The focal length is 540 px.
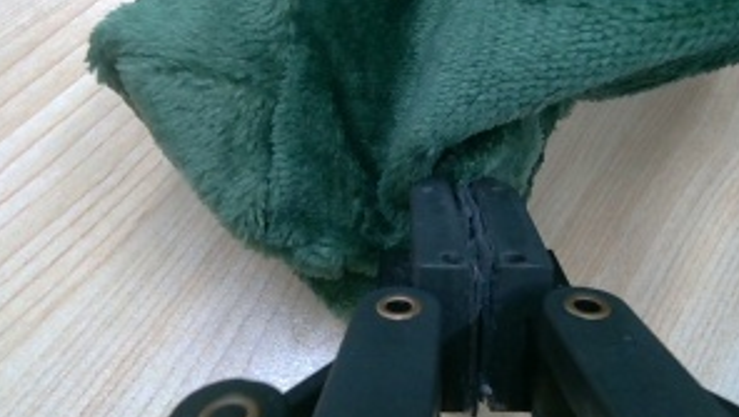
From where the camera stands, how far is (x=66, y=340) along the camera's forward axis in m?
0.14

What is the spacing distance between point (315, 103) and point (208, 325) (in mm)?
70

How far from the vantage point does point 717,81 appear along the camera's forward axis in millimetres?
166

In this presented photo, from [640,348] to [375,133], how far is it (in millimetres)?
66

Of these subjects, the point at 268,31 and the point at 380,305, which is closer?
the point at 380,305

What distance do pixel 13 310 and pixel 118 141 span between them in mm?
53

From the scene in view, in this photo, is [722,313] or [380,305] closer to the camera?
[380,305]

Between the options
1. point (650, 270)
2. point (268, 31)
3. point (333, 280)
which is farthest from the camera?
point (650, 270)

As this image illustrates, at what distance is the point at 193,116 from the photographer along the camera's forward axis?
98 millimetres

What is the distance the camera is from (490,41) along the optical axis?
8.9 cm

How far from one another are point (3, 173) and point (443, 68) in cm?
13.7

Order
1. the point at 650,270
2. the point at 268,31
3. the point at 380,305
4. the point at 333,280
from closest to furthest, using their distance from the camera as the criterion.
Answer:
the point at 380,305 → the point at 268,31 → the point at 333,280 → the point at 650,270

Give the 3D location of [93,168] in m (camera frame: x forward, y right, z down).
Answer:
(0.161, -0.079, -0.012)

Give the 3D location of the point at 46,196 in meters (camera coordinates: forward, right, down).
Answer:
(0.157, -0.091, -0.004)

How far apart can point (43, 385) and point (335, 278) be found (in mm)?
79

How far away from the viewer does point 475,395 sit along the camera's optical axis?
8.5 cm

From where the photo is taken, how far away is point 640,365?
2.33 inches

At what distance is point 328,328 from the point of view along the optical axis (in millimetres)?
137

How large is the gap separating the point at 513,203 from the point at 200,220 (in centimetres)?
9.2

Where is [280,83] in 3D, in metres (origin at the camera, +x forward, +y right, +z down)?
(0.097, -0.016, -0.022)

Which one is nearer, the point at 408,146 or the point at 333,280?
the point at 408,146

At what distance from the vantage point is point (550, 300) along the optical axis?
0.237 ft

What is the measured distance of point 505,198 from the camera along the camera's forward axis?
0.10 meters
